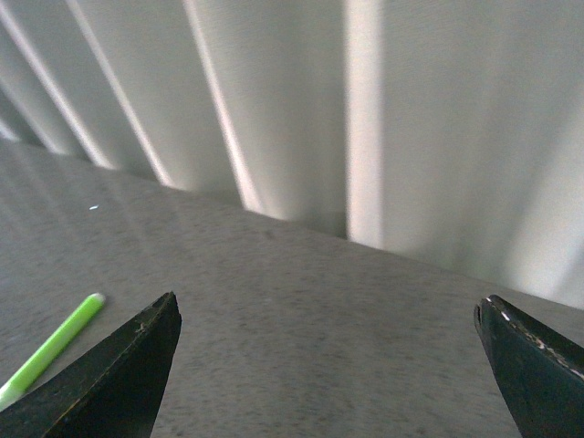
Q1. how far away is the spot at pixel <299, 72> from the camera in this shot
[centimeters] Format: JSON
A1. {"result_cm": 33.0}

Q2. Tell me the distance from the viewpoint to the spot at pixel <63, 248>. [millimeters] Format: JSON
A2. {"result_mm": 459}

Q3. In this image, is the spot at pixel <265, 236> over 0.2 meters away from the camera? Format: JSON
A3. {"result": true}

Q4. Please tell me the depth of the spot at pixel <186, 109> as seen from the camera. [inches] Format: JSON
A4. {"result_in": 16.7}

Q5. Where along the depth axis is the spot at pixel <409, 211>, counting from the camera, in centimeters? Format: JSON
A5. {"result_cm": 33.9}

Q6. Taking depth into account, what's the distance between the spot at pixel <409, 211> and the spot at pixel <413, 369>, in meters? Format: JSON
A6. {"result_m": 0.138}

